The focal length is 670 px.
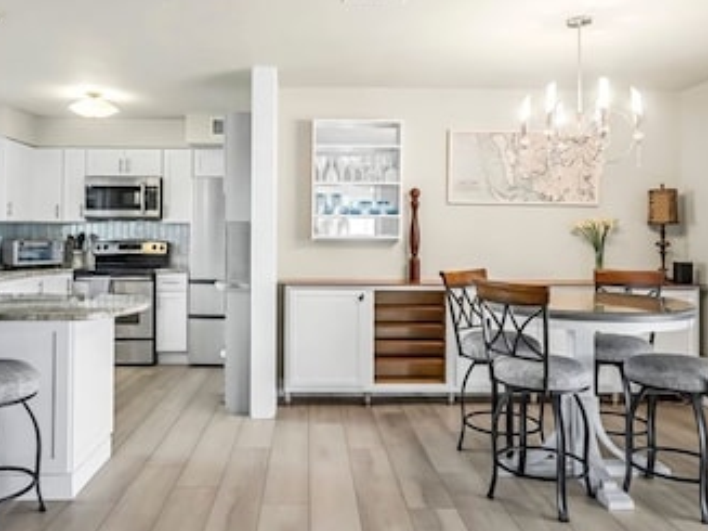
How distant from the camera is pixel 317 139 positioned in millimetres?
5412

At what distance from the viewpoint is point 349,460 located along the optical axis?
3.81 metres

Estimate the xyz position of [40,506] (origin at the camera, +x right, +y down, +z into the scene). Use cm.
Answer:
(-144, 110, 304)

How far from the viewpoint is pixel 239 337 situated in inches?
191

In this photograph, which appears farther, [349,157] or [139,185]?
[139,185]

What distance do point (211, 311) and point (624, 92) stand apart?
4055 millimetres

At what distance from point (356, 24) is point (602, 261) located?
10.1ft

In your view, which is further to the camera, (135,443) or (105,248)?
(105,248)

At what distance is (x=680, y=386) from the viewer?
3.21m

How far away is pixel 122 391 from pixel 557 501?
3535mm

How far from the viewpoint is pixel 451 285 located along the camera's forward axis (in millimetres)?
4073

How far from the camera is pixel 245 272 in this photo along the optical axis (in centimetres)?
480

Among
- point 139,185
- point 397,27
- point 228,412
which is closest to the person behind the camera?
point 397,27

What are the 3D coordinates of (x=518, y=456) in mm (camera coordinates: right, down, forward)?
(902, 1047, 3809)

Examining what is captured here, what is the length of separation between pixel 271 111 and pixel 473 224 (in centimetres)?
195

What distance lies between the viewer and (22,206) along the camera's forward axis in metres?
6.32

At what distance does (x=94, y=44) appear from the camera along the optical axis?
13.0ft

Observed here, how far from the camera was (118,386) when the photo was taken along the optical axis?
550cm

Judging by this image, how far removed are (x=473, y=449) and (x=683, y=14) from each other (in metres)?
2.66

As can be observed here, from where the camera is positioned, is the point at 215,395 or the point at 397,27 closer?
the point at 397,27

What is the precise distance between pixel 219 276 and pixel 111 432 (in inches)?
97.8

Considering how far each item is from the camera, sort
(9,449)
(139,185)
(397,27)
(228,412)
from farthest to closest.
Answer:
(139,185), (228,412), (397,27), (9,449)

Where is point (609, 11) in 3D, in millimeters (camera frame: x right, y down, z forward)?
(1312, -1313, 3452)
